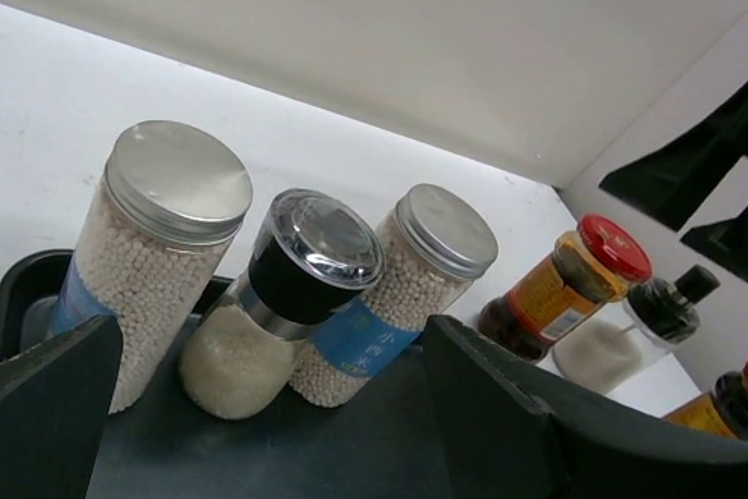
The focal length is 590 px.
What distance lies between the jar at column 172, row 197 and the tips of the gripper?
(A) 15.1 centimeters (B) 8.8 centimeters
Answer:
B
